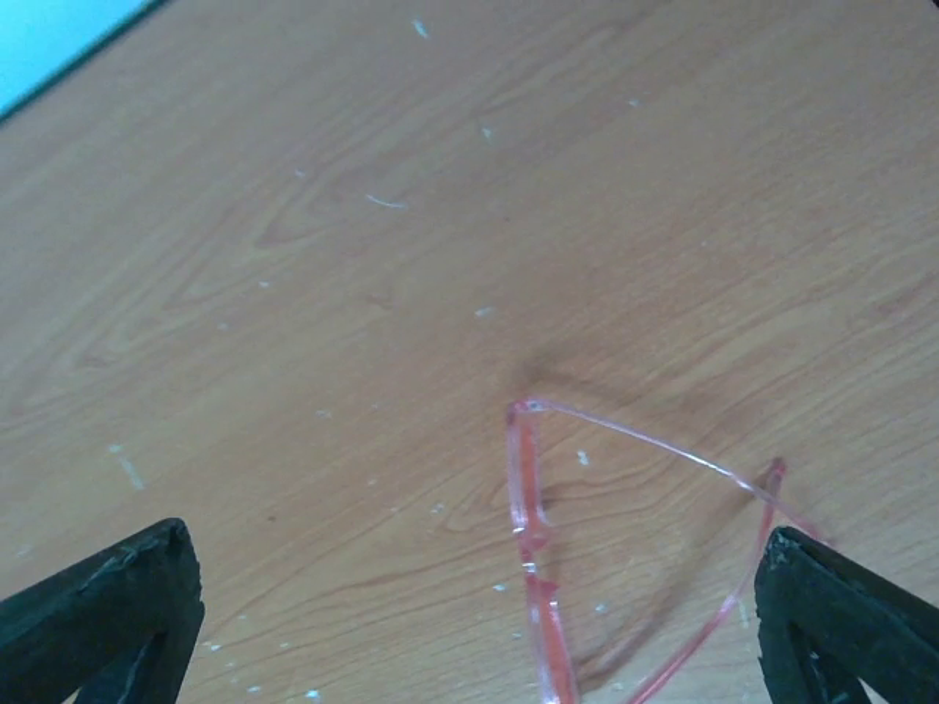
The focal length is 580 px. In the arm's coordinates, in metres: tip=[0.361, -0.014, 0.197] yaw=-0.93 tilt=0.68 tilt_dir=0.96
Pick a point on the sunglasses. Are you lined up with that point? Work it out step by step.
Sunglasses: at (524, 499)
Where the gripper would land if lowered vertically: (576, 477)
Error right in the image: about -0.026 m
Error up in the image: about -0.011 m
Image right, in the arm's axes = (cos(yaw), sin(yaw)) = (cos(-0.93), sin(-0.93)) = (0.598, -0.802)
Image up, in the arm's axes = (-sin(yaw), cos(yaw)) = (0.802, 0.598)
Move = error right * image right + error up * image up = -0.026 * (0.598, -0.802) + (-0.011) * (0.802, 0.598) = (-0.024, 0.014) m
Target = tip + move = (0.361, -0.014) + (-0.024, 0.014) = (0.337, 0.000) m
Length of the move = sqrt((-0.024)^2 + 0.014^2) = 0.028 m
Lined up (within 0.02 m)? 0.028 >= 0.02, so no
